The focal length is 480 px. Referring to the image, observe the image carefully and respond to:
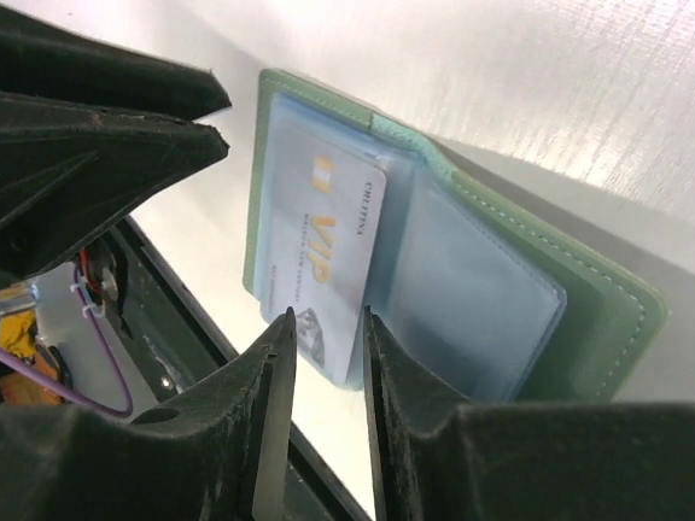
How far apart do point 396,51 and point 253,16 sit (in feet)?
0.244

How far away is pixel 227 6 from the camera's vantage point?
0.633 ft

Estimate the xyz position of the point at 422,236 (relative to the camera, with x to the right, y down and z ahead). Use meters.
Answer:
(0.023, -0.007, 0.145)

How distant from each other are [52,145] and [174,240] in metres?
0.174

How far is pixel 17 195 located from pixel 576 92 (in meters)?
0.149

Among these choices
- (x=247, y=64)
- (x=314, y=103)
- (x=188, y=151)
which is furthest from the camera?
(x=247, y=64)

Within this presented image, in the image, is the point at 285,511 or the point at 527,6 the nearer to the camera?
the point at 527,6

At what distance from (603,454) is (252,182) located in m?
0.190

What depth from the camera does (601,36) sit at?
0.100m

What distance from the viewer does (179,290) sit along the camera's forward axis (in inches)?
12.62

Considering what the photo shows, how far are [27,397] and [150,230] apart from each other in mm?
2293

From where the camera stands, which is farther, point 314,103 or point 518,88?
point 314,103

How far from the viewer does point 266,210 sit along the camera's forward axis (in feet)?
0.639

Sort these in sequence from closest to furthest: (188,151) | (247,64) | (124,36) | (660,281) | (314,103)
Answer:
(660,281)
(188,151)
(314,103)
(247,64)
(124,36)

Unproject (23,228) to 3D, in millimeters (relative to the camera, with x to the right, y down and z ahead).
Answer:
(-104, -10, 150)

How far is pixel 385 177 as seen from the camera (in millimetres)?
142

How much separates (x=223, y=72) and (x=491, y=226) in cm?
14.3

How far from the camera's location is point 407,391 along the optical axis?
85 millimetres

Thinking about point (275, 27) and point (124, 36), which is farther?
point (124, 36)

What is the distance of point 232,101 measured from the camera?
0.208m

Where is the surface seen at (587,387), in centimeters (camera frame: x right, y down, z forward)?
(6.1, 3.3, 12.0)

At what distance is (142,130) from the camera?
0.439 ft

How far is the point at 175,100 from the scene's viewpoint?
0.152 m
